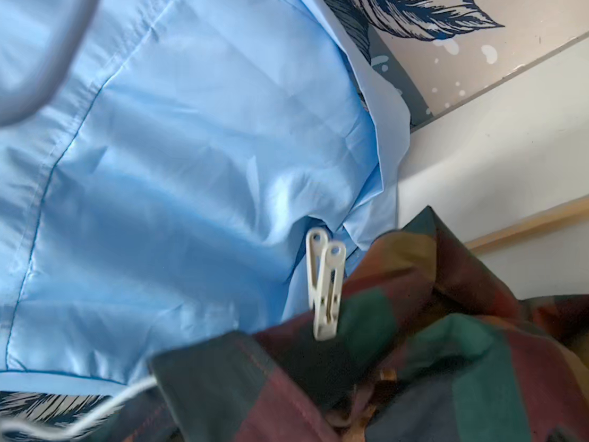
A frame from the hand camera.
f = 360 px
How far away does the spot at pixel (233, 33) sit from the point where this was shot?
A. 16.4 cm
B. 29.1 cm
C. 51.7 cm
Answer: B
How far away does the spot at pixel (75, 125) sit from the point where this was shot?
A. 8.1 cm
B. 29.6 cm
C. 15.5 cm
D. 4.2 cm
Answer: B
How far away does the spot at pixel (240, 264) sit from the point where this was shot?
A. 69.4 cm
B. 45.2 cm
C. 29.4 cm
Answer: B
